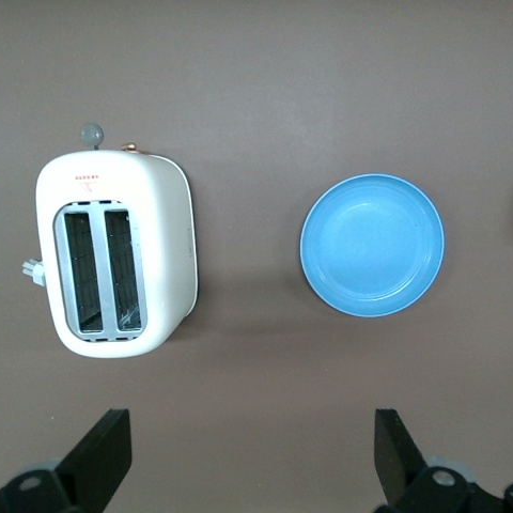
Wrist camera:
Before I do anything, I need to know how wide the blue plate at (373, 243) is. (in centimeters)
~19.8 cm
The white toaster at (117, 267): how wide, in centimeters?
~18.1 cm
